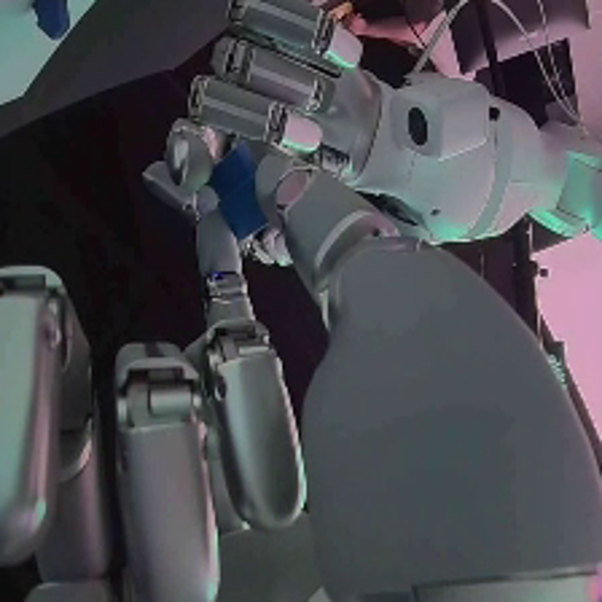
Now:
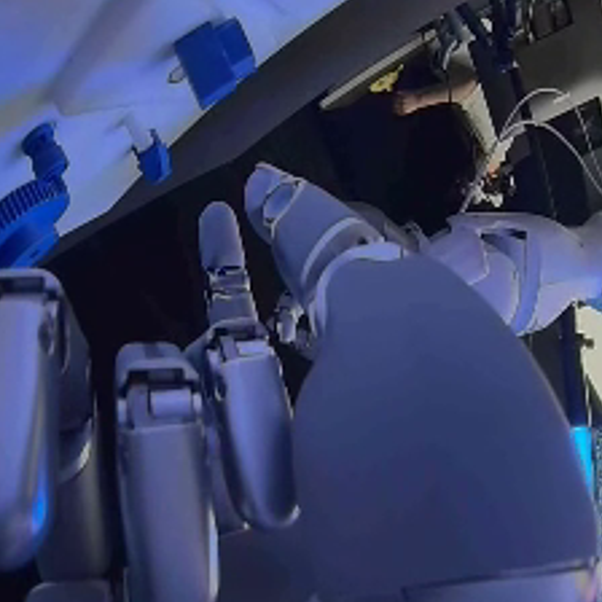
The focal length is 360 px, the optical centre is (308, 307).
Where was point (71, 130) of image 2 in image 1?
out of view
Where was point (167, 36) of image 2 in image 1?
out of view
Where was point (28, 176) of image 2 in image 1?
out of view
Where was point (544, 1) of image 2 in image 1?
out of view
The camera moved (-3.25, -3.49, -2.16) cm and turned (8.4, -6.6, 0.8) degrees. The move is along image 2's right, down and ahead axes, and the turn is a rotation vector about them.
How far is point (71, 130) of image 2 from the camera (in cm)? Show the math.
Match in image 1: out of view, so can't triangulate
Depth by eye ≈ 12.4 cm
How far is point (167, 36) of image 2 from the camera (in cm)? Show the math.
Match in image 1: out of view, so can't triangulate
Depth by eye ≈ 10.5 cm
